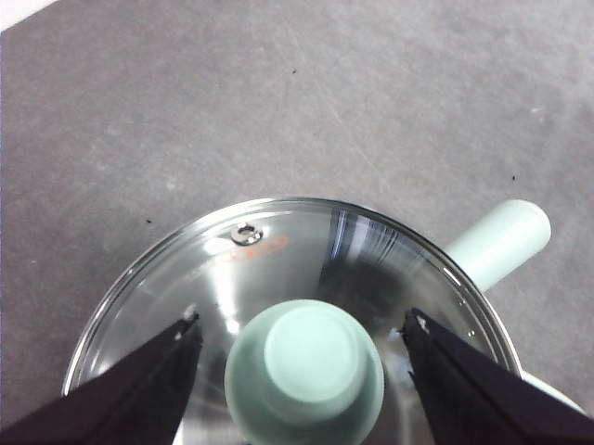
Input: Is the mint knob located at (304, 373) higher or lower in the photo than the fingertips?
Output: In the photo, the mint knob located at (304, 373) appears lower than the fingertips.
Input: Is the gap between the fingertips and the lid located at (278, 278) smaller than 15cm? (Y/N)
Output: Y.
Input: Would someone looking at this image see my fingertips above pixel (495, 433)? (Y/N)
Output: Y.
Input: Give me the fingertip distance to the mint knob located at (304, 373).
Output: Around 17mm, I'd say.
